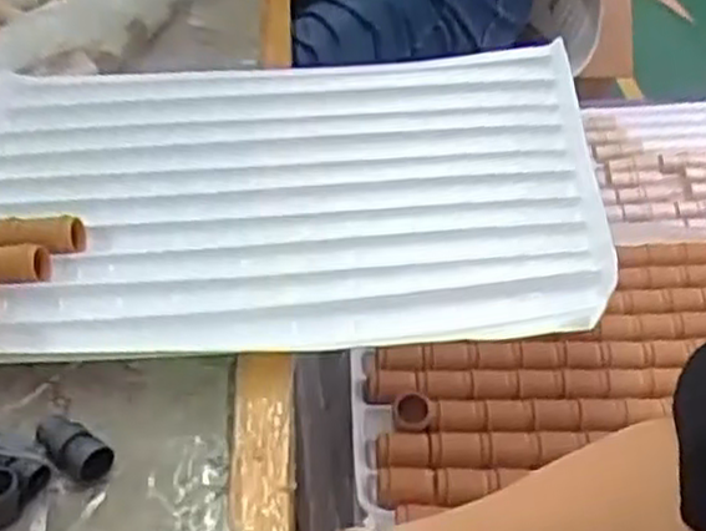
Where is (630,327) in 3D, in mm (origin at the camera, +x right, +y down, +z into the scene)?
(219, 49, 717)

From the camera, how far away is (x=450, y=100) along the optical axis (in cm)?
68.4

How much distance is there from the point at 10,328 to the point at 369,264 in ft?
0.670

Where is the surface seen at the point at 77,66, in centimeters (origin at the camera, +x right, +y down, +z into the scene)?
(-23.0, -16.7, 79.3)

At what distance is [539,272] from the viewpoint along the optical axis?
51.6cm

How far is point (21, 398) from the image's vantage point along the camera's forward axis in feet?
1.734

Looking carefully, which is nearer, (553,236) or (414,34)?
(553,236)

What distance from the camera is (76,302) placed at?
555 mm

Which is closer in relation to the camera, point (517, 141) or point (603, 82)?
point (517, 141)

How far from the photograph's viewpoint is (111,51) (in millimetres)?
824

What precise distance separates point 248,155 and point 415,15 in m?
0.566

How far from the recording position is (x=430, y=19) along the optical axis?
1.159 m

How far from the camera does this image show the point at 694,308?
0.741 meters

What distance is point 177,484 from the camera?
0.473m

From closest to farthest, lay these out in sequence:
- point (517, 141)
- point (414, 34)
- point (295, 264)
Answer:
point (295, 264) → point (517, 141) → point (414, 34)

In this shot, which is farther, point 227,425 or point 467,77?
point 467,77

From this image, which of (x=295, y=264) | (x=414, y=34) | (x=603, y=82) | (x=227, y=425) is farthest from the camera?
(x=603, y=82)

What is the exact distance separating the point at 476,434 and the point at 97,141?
1.132ft

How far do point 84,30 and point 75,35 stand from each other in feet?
0.055

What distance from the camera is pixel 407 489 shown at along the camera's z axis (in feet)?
1.969

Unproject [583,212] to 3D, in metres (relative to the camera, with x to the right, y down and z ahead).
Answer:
(0.143, -0.033, 0.564)

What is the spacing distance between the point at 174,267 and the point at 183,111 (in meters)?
0.184

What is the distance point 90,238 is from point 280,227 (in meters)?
0.122
